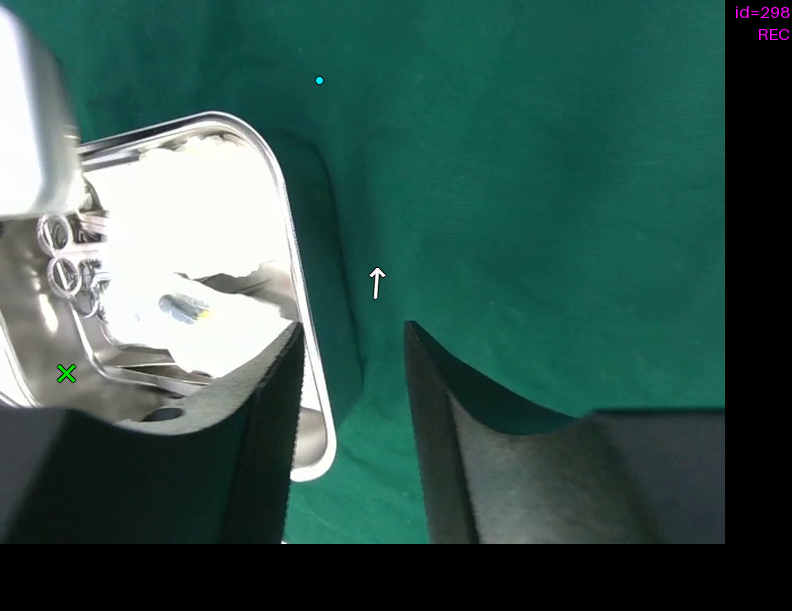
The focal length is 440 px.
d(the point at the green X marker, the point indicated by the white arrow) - 24.7 centimeters
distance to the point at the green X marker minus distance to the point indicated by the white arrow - 10.6 centimeters
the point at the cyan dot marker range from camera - 18.0 centimeters
